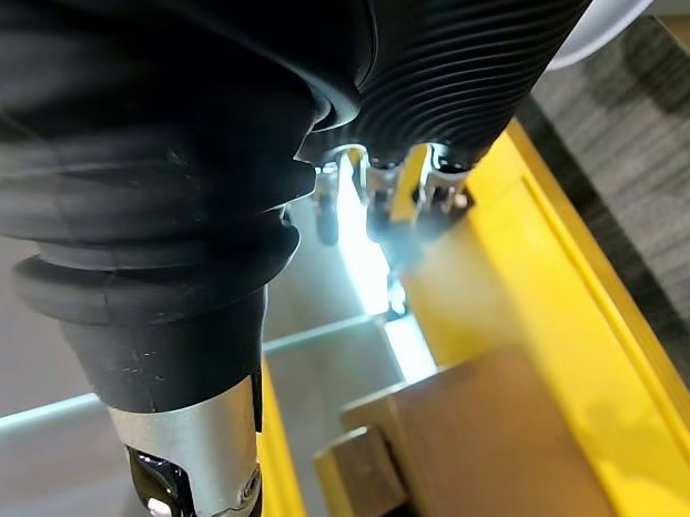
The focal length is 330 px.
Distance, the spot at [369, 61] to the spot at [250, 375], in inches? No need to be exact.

Around 3 in.

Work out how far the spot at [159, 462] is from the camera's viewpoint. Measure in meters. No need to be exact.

Around 0.08 m.

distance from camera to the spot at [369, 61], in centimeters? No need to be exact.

Around 7 cm.

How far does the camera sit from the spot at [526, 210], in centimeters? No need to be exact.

Around 55 cm.

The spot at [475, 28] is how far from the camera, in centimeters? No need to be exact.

Around 7 cm.

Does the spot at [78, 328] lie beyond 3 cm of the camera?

Yep.

